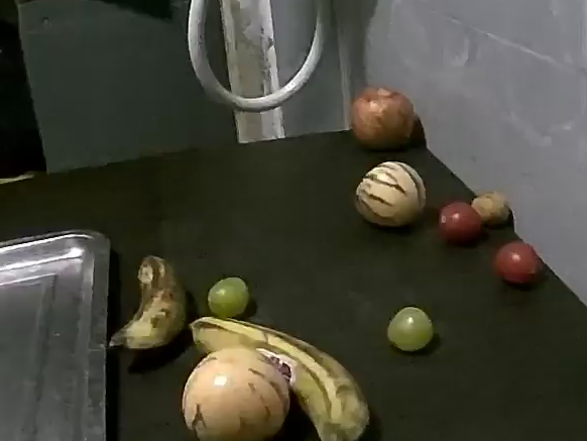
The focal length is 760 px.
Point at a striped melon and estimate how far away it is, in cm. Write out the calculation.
Position in the image: (235, 399)
Endpoints: (182, 399), (291, 399)
Size in pixels = 291 − 182 = 109 px
Real size ≈ 5.4 cm
Distance = focal length × real size ÷ size in pixels = 760 × 5.4 ÷ 109 = 37.7 cm
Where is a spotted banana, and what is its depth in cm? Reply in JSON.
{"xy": [154, 306], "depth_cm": 46.2}
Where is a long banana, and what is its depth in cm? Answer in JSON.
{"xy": [303, 374], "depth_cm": 38.3}
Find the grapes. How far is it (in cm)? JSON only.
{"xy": [412, 328], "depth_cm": 43.3}
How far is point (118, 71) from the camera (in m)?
1.352
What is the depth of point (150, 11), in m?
1.312
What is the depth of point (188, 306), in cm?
51.7
